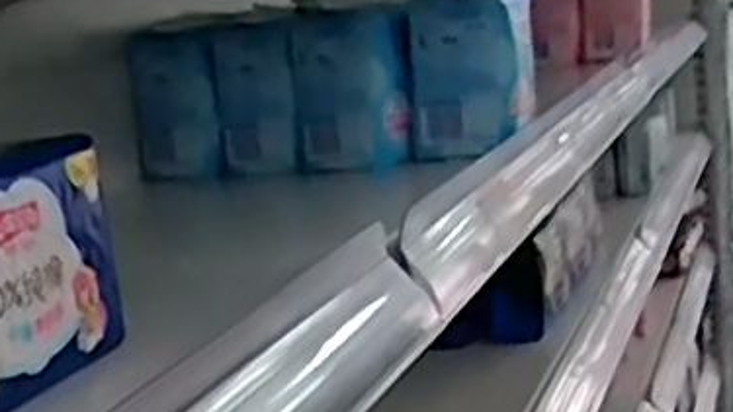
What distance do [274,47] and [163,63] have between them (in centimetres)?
11.1

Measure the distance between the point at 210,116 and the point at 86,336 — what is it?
0.51 meters

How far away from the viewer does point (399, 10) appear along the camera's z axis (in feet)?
2.85

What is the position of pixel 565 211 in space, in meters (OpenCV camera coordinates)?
(0.216, 0.007, 1.347)

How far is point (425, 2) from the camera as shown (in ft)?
2.92

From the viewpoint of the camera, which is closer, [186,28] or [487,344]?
[186,28]

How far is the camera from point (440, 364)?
3.852ft

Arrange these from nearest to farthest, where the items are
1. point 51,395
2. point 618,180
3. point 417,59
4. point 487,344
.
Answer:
point 51,395, point 417,59, point 487,344, point 618,180

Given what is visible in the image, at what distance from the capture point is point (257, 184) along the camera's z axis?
940 millimetres

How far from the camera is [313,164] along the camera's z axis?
0.92 metres

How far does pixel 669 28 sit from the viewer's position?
265.7cm

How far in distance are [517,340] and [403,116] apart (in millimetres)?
344

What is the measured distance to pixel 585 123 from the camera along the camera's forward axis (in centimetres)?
194.0

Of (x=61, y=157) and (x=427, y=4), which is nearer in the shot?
(x=61, y=157)

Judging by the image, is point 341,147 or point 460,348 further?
point 460,348

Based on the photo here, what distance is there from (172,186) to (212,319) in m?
0.20

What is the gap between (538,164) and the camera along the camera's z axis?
204.4 centimetres

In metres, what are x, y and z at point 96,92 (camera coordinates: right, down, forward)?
(-0.217, -0.092, 0.972)

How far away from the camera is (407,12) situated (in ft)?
2.87

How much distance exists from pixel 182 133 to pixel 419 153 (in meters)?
0.20

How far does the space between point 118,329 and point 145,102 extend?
52.8 cm

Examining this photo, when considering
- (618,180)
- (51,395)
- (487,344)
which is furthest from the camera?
(618,180)

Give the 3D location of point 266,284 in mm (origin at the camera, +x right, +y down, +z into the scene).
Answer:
(-65, 51, 789)
